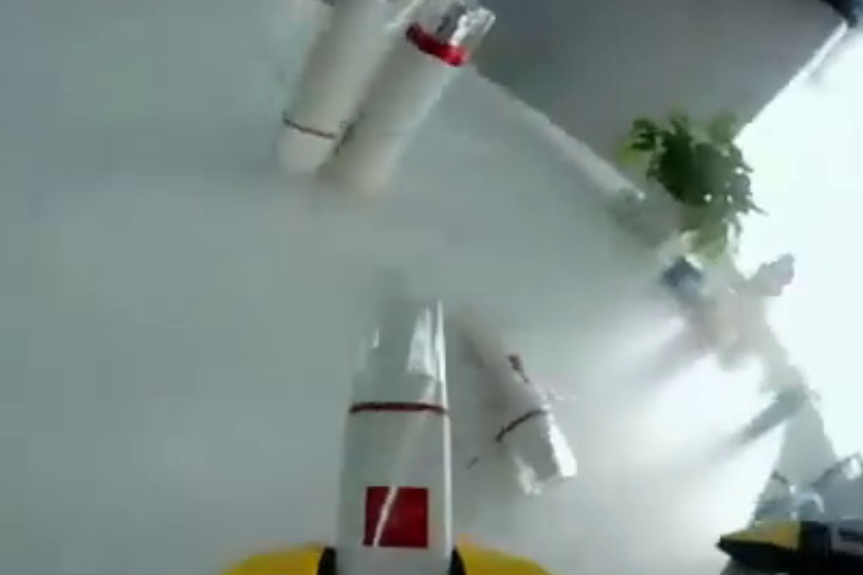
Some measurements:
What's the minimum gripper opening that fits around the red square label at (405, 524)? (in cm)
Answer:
1.5
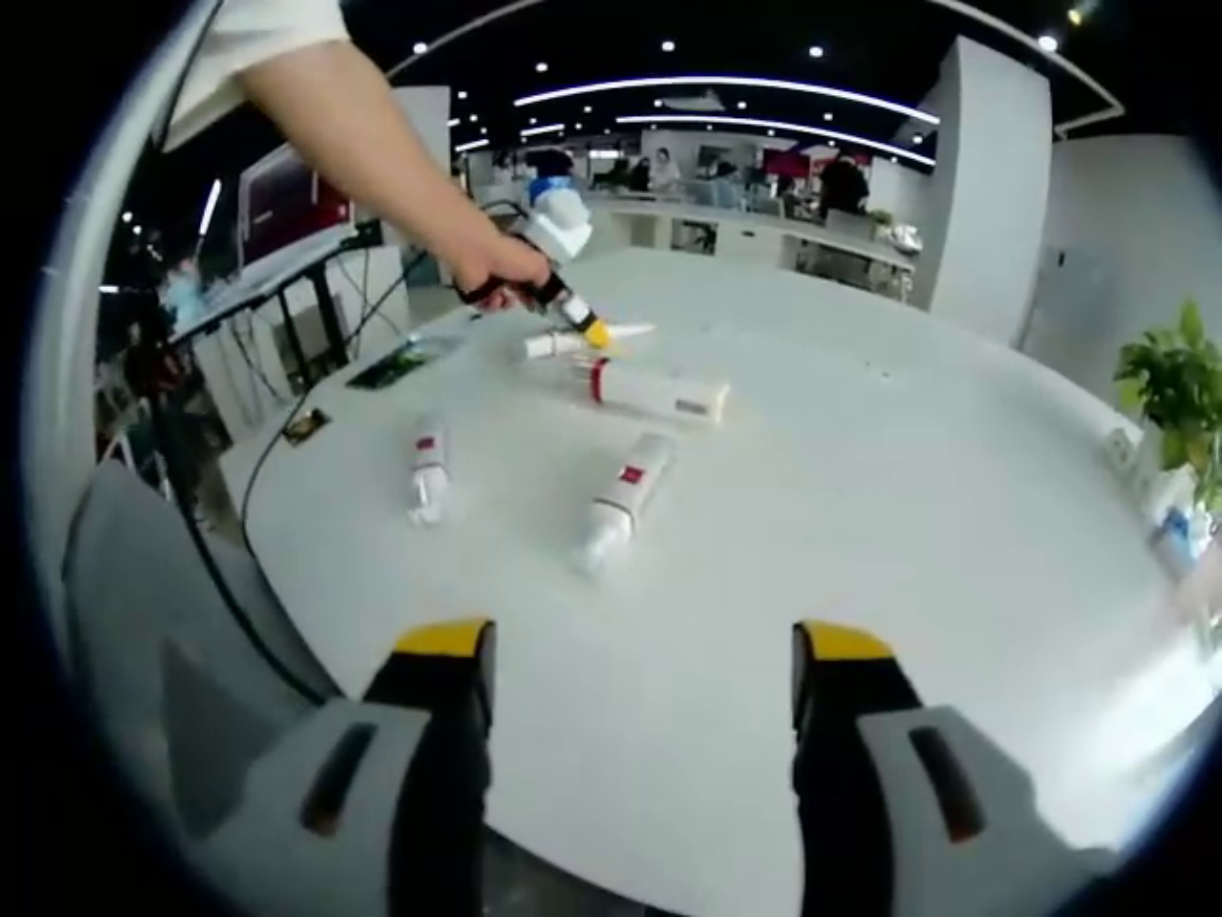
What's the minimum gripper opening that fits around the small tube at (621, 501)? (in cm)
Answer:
2.9
